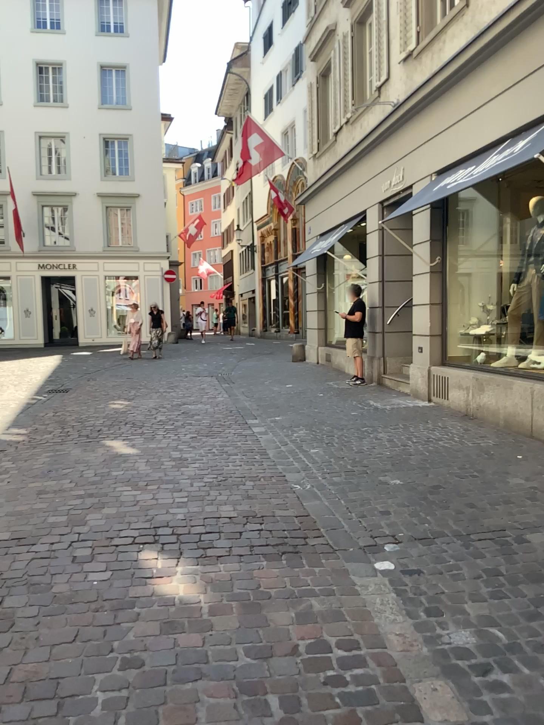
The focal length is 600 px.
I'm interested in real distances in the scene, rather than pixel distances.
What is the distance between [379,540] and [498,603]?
84cm

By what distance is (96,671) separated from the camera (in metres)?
2.17

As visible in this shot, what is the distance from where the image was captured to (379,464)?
16.3 ft

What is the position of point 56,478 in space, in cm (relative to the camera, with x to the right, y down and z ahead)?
(-162, 88, 451)

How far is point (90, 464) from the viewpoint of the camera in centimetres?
489

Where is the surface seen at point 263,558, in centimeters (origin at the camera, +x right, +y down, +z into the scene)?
(-5, 104, 316)

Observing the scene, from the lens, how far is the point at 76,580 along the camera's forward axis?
2883mm

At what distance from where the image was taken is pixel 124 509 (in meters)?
3.87

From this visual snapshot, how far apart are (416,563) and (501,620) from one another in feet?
2.00

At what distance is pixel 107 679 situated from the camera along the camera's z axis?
2117mm

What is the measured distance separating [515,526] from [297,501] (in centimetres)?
139

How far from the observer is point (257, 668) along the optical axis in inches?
85.9

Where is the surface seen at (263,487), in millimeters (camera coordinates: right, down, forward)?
(-71, 934, 4441)

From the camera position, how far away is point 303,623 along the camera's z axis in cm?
250

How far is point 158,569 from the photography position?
3004 millimetres

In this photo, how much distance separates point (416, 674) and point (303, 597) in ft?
2.20
